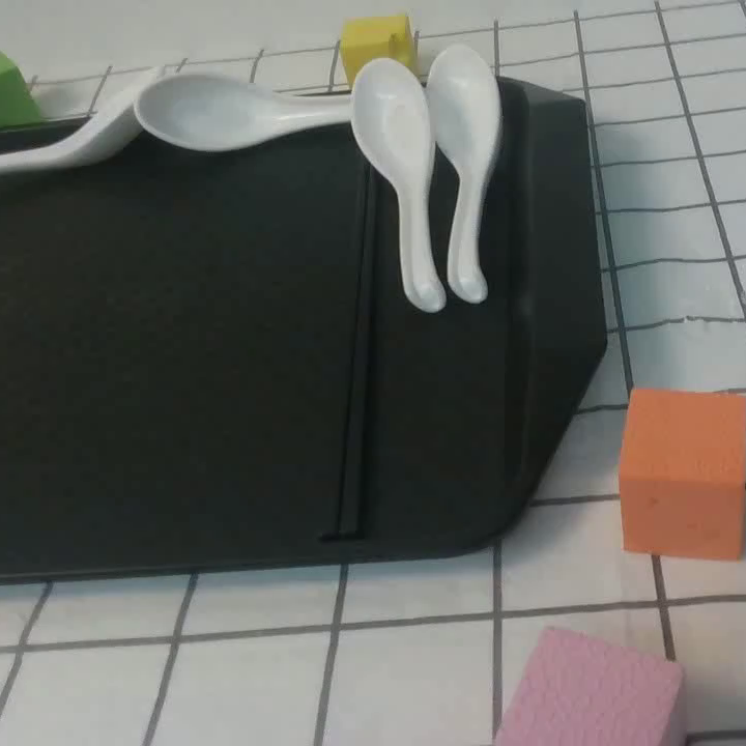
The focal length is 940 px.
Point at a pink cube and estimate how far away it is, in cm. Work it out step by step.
Pixel: (592, 688)
Edges: (516, 687), (683, 687)
Span in the image = 683 - 516 = 167 px
Physical span ≈ 3.9 cm
Depth = focal length · physical span / span in the image = 940 · 3.9 / 167 = 22.0 cm
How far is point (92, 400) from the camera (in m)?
0.353
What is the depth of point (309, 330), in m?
0.364
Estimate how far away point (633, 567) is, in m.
0.274
